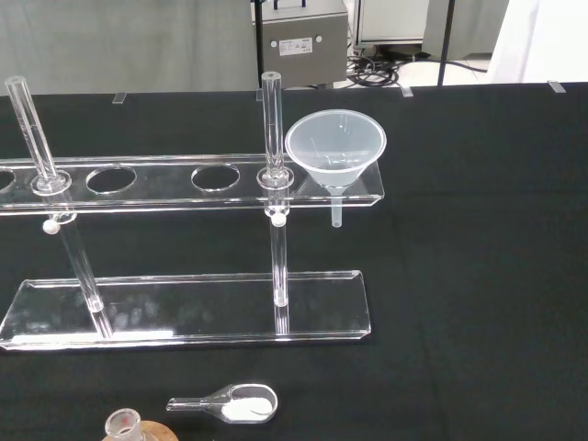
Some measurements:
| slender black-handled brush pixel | slender black-handled brush not visible |
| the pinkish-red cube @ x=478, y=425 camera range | not found |
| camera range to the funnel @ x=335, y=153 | 20.9in |
